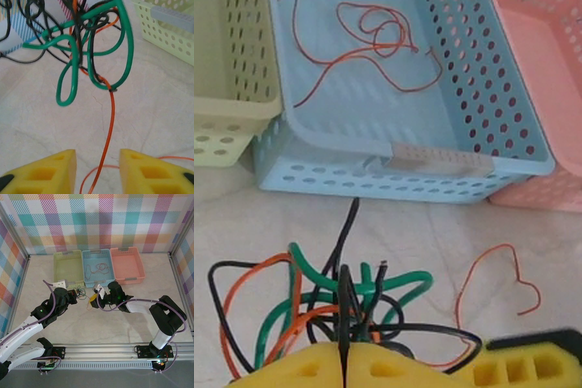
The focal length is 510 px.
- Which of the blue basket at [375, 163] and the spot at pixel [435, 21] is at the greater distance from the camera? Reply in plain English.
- From the camera's viewpoint, the farther of the blue basket at [375, 163] and the spot at pixel [435, 21] is the spot at pixel [435, 21].
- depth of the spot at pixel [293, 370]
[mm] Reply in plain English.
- The scene depth at the spot at pixel [293, 370] is 80 millimetres.
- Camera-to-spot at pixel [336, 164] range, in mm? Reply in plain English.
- From the lens, the spot at pixel [336, 164] is about 313 millimetres away.
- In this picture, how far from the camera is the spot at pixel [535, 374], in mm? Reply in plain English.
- The distance between the lens and the spot at pixel [535, 374] is 205 millimetres.
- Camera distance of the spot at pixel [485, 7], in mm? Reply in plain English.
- The spot at pixel [485, 7] has a depth from the camera of 447 millimetres.
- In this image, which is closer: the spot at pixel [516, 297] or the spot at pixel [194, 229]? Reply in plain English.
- Comparing how far the spot at pixel [516, 297] and the spot at pixel [194, 229] are from the camera, the nearer is the spot at pixel [194, 229].
